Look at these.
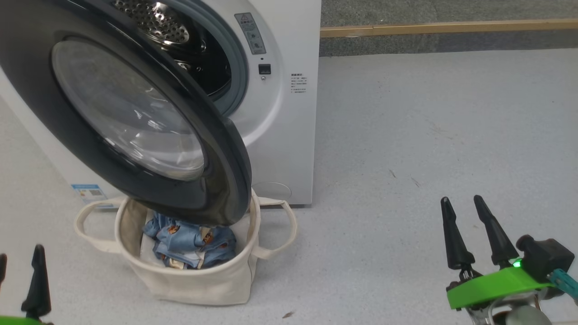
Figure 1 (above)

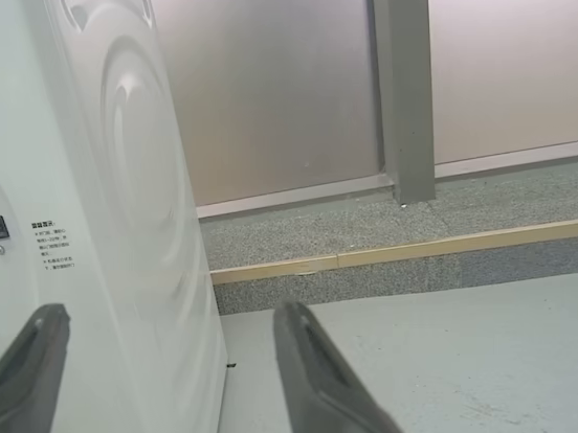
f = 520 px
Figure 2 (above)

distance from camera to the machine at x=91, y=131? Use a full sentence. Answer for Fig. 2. The camera depth at the machine at x=91, y=131 is 45.7 cm.
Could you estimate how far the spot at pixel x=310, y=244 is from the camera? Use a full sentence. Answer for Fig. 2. The camera is separated from the spot at pixel x=310, y=244 by 121.6 cm.
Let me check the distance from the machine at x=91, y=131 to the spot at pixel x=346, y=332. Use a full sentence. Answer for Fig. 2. The direct distance between the machine at x=91, y=131 and the spot at pixel x=346, y=332 works out to 74.3 cm.
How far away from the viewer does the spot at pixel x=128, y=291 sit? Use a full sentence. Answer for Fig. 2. The distance from the camera to the spot at pixel x=128, y=291 is 49.5 cm.
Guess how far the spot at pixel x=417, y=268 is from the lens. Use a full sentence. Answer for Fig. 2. Seen from the camera, the spot at pixel x=417, y=268 lies at a depth of 117.0 cm.
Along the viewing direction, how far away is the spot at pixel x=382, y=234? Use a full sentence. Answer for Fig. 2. The camera depth at the spot at pixel x=382, y=234 is 122.1 cm.
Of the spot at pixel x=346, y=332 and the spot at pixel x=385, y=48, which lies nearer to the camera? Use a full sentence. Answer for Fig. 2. Of the spot at pixel x=346, y=332 and the spot at pixel x=385, y=48, the shallower in depth is the spot at pixel x=346, y=332.
